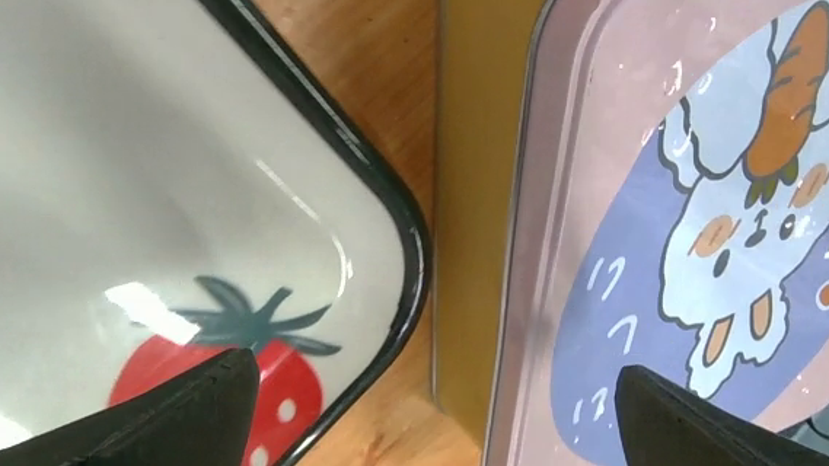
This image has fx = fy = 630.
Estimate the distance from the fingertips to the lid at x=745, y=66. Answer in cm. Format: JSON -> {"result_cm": 10.4}
